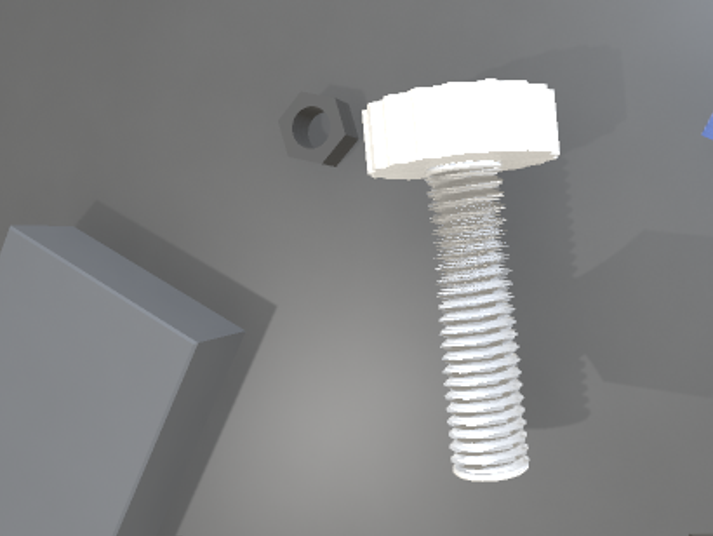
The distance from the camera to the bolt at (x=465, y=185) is seventeen centimetres.
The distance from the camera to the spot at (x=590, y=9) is eighteen centimetres.
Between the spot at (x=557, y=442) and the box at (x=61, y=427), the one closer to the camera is the spot at (x=557, y=442).
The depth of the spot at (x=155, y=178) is twenty-four centimetres.
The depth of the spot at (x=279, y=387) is twenty-two centimetres.
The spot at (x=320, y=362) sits twenty-two centimetres from the camera.
